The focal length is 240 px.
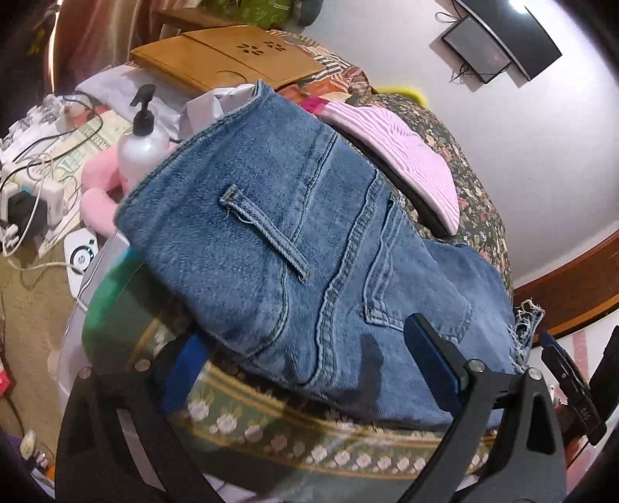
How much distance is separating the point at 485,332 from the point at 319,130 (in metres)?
0.246

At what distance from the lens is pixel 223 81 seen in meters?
0.340

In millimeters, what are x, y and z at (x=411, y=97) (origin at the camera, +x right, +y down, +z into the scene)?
(668, -1013, 1233)

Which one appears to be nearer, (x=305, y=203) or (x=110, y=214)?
(x=305, y=203)

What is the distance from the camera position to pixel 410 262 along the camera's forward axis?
0.173 metres

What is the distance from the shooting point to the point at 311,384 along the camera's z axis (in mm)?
96

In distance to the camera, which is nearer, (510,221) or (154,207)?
(154,207)

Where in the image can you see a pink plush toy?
(96, 193)

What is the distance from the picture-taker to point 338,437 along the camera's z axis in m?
0.121

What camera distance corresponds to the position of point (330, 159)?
0.151 metres

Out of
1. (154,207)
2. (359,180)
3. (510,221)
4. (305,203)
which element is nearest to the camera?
(154,207)

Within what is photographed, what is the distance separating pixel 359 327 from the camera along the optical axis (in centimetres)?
12.3

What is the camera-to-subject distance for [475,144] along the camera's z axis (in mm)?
1263

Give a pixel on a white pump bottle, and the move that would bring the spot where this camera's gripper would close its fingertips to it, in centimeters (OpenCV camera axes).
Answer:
(141, 142), offset (-19.1, -15.6, 6.8)

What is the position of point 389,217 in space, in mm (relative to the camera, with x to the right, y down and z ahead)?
(60, -25, 173)

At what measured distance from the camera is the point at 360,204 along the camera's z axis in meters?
0.158

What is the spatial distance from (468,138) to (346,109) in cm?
152.5

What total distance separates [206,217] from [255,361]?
6.2 cm

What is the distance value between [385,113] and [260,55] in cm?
37.1
